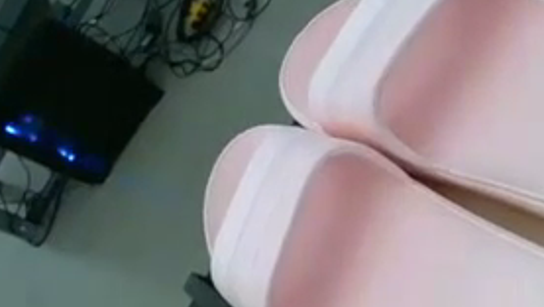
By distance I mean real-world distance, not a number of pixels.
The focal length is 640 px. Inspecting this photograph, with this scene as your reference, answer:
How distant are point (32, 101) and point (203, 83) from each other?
0.577 m

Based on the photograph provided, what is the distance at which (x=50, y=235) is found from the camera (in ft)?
8.653

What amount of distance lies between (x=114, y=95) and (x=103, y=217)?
0.449 m

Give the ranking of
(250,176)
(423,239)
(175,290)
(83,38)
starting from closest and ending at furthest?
1. (423,239)
2. (250,176)
3. (175,290)
4. (83,38)

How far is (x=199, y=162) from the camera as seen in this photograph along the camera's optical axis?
217.6 cm

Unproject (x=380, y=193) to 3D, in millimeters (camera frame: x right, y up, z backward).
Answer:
(48, -18, -275)

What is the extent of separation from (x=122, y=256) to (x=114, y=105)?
568 mm

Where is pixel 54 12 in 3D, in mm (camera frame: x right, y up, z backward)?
(-717, 458, -2281)

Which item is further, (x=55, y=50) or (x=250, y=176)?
(x=55, y=50)

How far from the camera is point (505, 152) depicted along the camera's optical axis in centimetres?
25.6

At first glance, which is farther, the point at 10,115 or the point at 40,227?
the point at 40,227

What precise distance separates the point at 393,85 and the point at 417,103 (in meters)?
0.014

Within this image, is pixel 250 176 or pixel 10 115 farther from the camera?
pixel 10 115

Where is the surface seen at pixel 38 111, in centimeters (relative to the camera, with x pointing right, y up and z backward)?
(-79.5, 13.6, -232.0)

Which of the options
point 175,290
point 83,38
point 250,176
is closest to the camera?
point 250,176

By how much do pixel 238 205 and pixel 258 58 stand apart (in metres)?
1.906

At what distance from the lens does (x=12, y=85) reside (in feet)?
7.385

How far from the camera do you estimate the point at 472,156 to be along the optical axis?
0.874 feet

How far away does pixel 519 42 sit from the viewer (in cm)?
27.2

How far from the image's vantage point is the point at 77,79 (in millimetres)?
2354

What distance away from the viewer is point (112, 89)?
2.425m

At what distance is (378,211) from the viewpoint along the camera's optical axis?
0.275 m

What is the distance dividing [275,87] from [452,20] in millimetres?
1806
